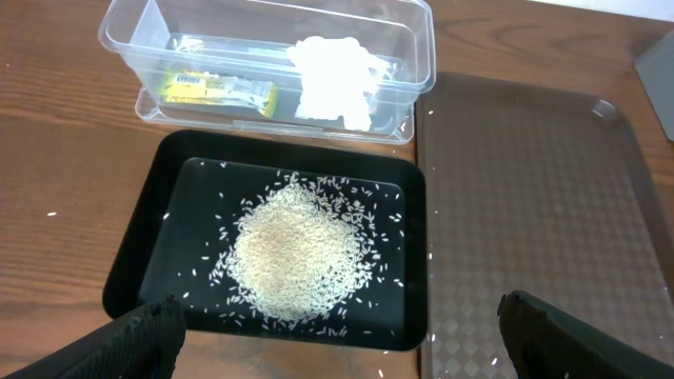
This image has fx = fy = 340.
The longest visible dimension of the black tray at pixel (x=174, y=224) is 27.4 cm.
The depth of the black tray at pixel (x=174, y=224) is 34.2 cm.
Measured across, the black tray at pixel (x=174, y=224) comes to 18.9 cm.
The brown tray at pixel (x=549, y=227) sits 39.0 cm from the camera.
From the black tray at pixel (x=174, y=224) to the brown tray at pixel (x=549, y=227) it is 41.0 cm.
